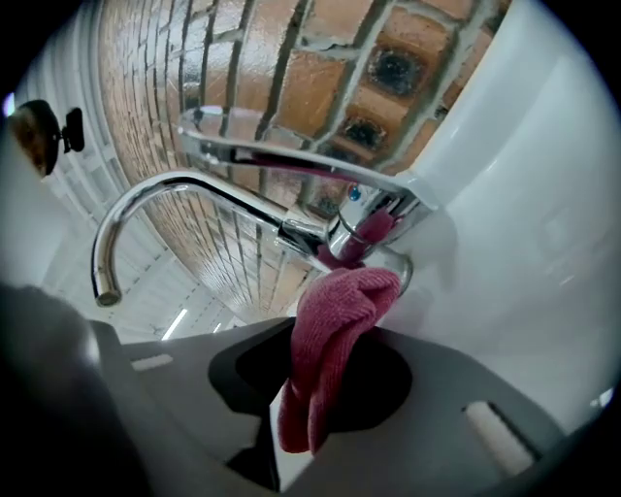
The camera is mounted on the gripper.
**Question:** camera to the curved chrome faucet at <195, 188> distance pls
**Answer:** 106 millimetres.

**Question:** Work out how far point <302, 129> is from the curved chrome faucet at <195, 188>.
**Answer:** 113 millimetres.

**Question:** Pick the nearer of point <302, 129> and point <436, 321>.
**Answer:** Point <436, 321>.

**Question:** How far back from the lens is point <334, 138>?
**Answer:** 113 millimetres.

**Question:** From point <436, 321>, how far is point <268, 131>?
**Answer:** 215 millimetres.

